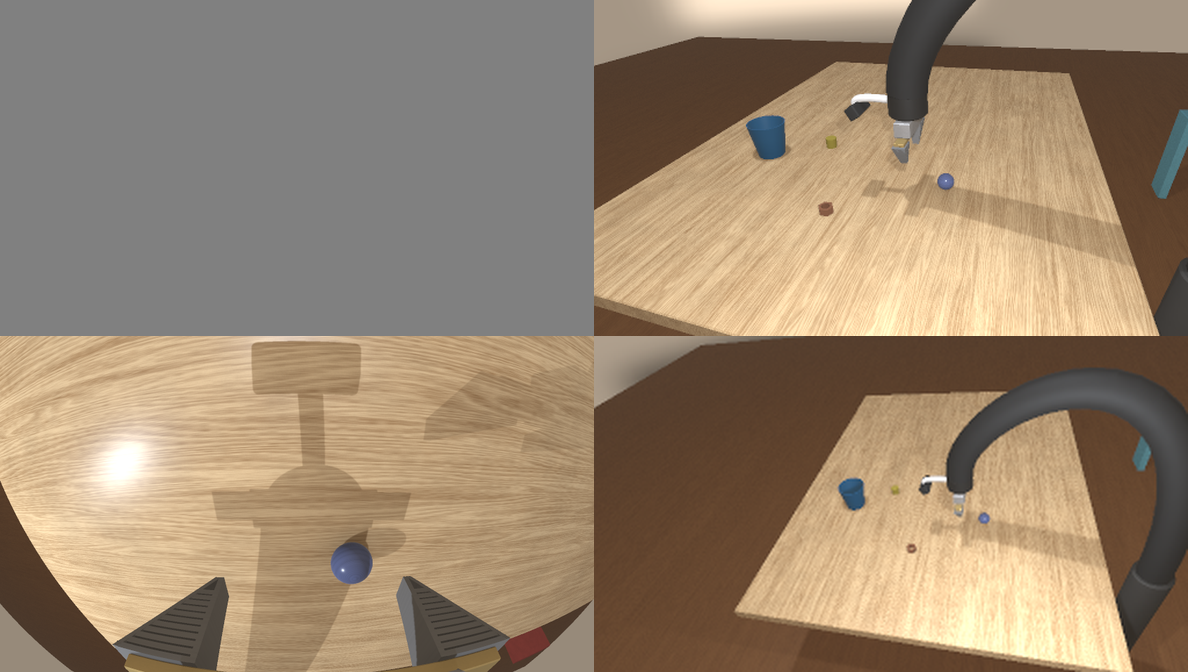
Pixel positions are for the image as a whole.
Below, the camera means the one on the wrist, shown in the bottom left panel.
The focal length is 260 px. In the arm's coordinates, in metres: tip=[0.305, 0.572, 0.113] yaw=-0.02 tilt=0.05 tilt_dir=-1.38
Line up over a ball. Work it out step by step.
Ball: pixel (351, 563)
Where the gripper would land: (307, 482)
Offset right in the image: about 0.034 m
Offset up in the image: about -0.050 m
Image right, in the arm's axes = (cos(yaw), sin(yaw)) = (cos(-0.02), sin(-0.02)) = (1.000, -0.020)
Image up, in the arm's axes = (-sin(yaw), cos(yaw)) = (0.020, 1.000)
Move = offset right * image right + offset up * image up = 0.034 * (1.000, -0.020) + (-0.050) * (0.020, 1.000) = (0.033, -0.051) m
New position = tip + move = (0.305, 0.572) + (0.033, -0.051) = (0.338, 0.521) m
Distance to move = sqrt(0.033^2 + (-0.051)^2) = 0.061 m
Lined up to begin with (within 0.02 m)? 0.061 >= 0.02, so no
